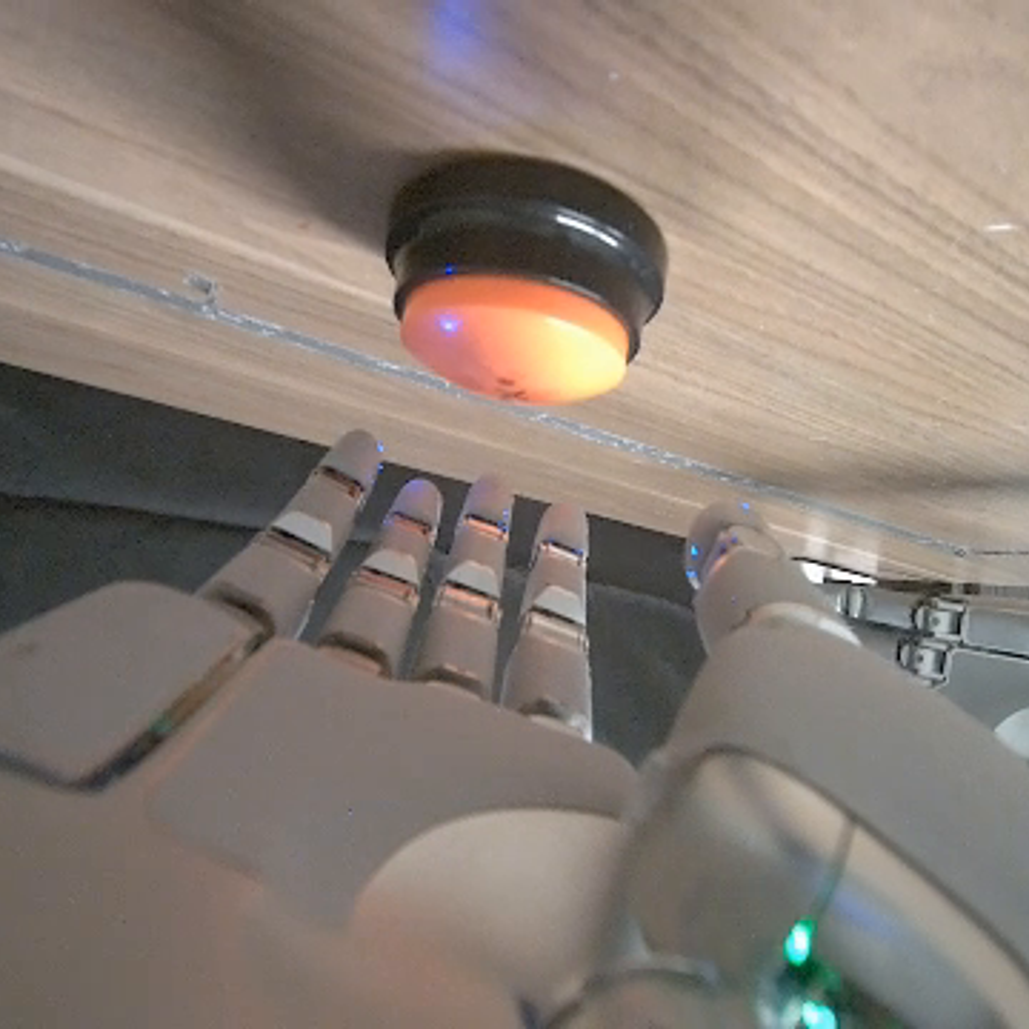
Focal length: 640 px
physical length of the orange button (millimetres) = 63
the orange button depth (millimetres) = 174
